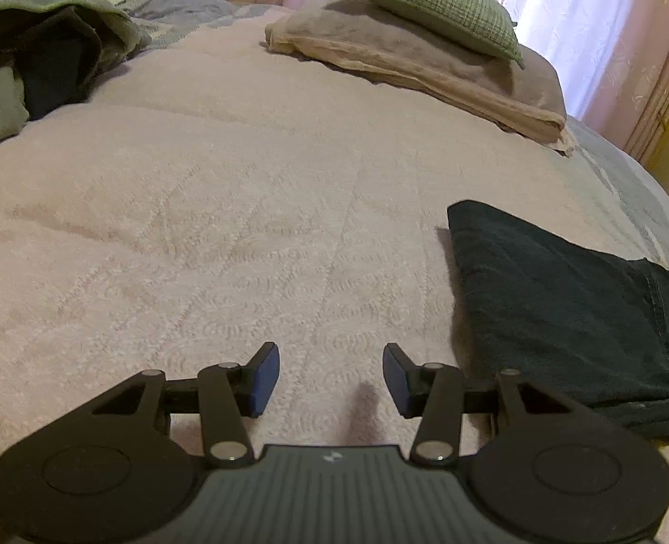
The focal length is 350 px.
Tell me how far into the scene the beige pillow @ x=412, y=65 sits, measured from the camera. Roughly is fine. About 23 in from the camera.
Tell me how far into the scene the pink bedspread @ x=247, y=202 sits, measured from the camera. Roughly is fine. About 11 in from the camera.
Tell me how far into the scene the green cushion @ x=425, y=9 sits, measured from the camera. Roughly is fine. About 21 in from the camera.
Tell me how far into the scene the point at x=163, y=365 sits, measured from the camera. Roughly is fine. About 6 in from the camera.
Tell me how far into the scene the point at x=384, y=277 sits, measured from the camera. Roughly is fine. About 10 in from the camera.
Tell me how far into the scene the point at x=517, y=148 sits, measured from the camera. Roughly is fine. About 22 in from the camera.
